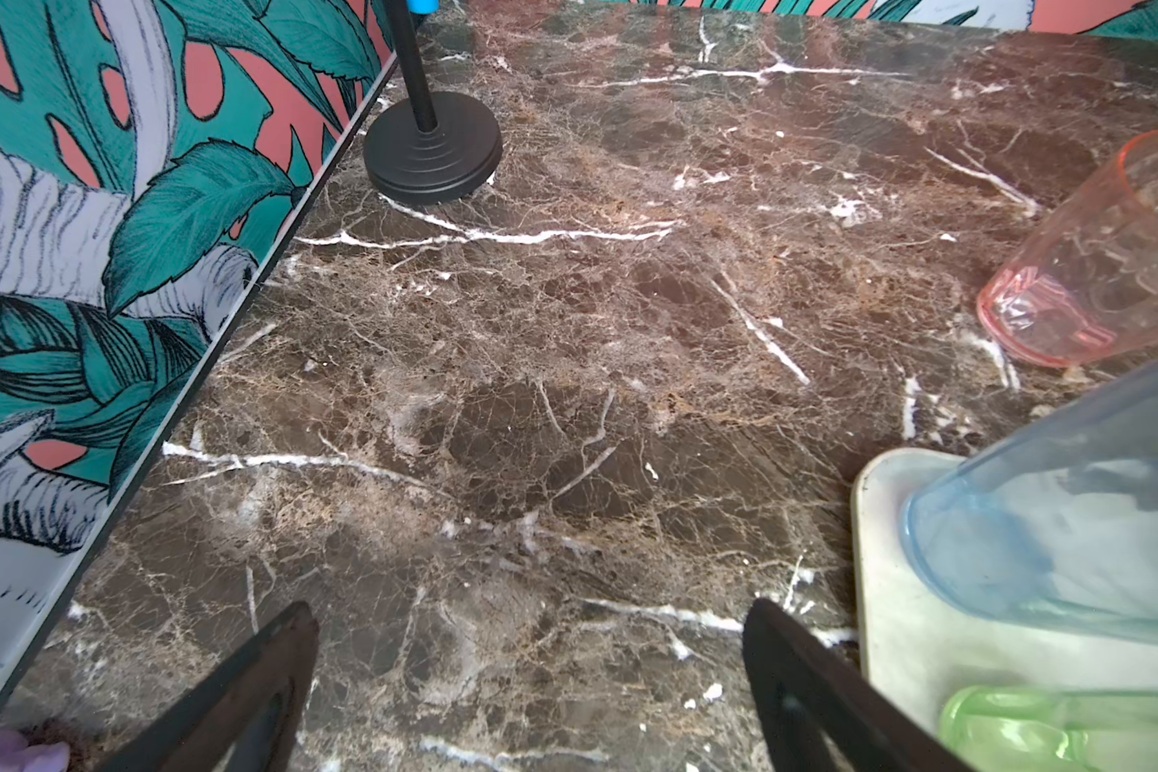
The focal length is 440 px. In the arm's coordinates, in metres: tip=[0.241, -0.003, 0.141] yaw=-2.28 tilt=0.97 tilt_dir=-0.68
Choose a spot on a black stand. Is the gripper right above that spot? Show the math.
Black stand: pixel (432, 141)
Going straight down, the gripper lands at: (533, 629)
Error right in the picture ≈ -0.074 m
Error up in the picture ≈ 0.316 m
Picture right, in the arm's axes = (cos(yaw), sin(yaw)) = (cos(-2.28), sin(-2.28)) = (-0.651, -0.759)
Picture up, in the arm's axes = (-sin(yaw), cos(yaw)) = (0.759, -0.651)
Move = error right × picture right + error up × picture up = -0.074 × (-0.651, -0.759) + 0.316 × (0.759, -0.651) = (0.288, -0.150) m
Goal = tip + move = (0.241, -0.003) + (0.288, -0.150) = (0.529, -0.153) m
Distance to move = √(0.288² + (-0.150)²) = 0.325 m
Lined up (within 0.02 m)? 0.325 ≥ 0.02, so no
